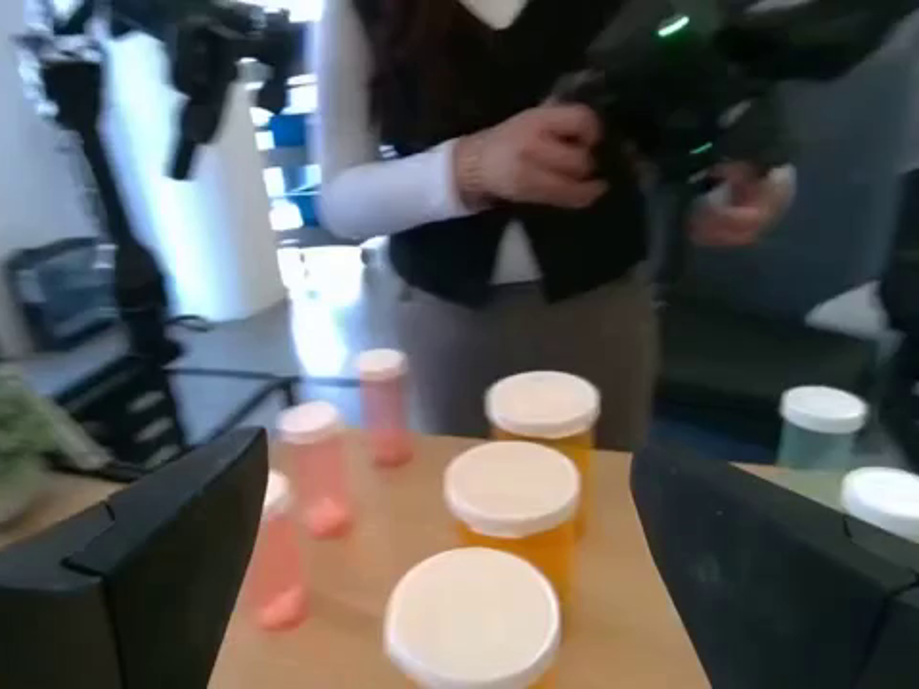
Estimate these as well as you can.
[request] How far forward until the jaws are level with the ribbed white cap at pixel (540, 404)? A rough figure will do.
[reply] 20 centimetres.
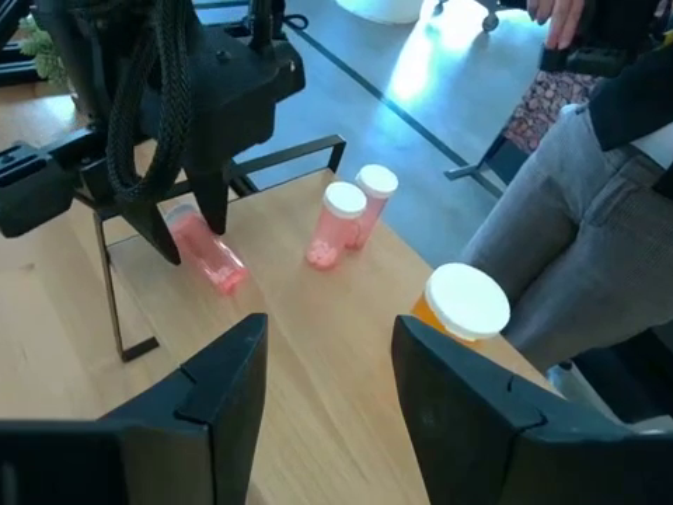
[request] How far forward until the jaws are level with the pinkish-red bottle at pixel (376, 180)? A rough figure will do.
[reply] 21 centimetres.
